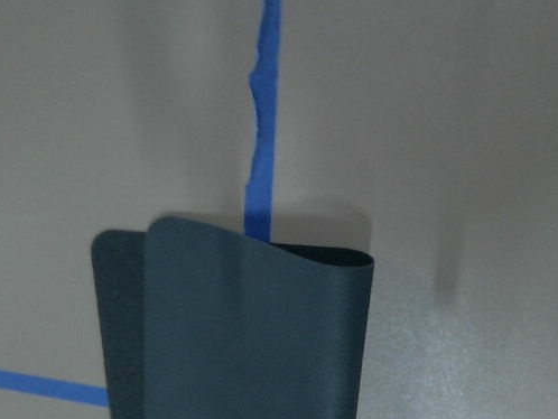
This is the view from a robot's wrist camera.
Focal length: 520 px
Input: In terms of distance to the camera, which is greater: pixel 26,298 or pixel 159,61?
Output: pixel 26,298
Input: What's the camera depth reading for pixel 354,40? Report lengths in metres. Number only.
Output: 0.161
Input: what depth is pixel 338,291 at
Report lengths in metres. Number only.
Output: 0.174
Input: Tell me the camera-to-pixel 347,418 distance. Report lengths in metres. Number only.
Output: 0.190
